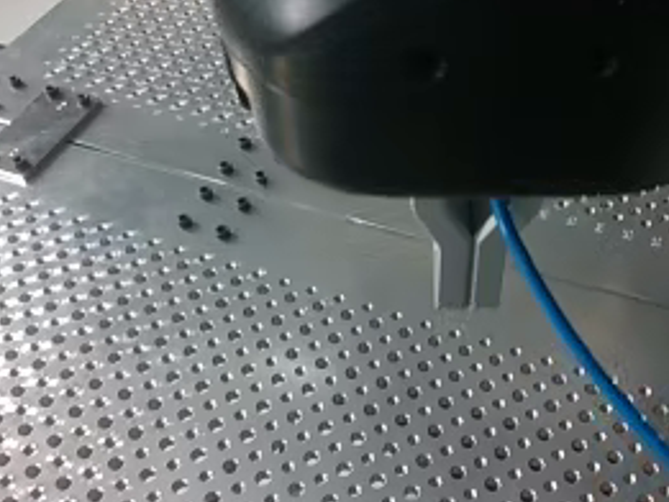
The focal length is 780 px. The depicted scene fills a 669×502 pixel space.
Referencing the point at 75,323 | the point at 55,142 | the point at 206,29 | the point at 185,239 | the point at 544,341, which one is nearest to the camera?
the point at 544,341

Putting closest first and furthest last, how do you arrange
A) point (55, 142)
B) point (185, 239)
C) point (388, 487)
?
point (388, 487) < point (185, 239) < point (55, 142)

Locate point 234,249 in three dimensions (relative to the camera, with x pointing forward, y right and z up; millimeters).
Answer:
(545, -68, 1)

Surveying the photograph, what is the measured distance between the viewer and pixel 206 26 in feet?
2.386

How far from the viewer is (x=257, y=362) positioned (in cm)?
48.2

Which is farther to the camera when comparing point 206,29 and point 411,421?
point 206,29

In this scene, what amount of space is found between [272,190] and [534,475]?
0.279 meters

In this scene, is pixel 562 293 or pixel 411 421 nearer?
pixel 411 421

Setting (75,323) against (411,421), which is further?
(75,323)

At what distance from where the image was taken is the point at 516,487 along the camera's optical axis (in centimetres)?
41.7

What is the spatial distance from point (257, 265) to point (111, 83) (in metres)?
0.246

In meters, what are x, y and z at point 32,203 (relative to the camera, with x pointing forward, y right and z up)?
(0.586, -0.216, 0.034)

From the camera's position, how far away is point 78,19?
742 mm

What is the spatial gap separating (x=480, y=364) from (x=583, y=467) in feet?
0.281

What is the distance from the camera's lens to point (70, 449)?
1.481 ft

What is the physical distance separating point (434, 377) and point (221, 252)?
0.175m

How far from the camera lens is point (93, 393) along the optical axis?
0.475 metres

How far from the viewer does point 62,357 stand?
496 millimetres

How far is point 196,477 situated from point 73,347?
0.410ft

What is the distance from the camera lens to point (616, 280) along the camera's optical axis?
1.667 ft

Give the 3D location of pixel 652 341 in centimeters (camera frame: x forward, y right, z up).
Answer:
(47.4, 19.9, -5.7)

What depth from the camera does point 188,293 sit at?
20.55 inches

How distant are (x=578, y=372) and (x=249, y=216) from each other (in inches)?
9.92
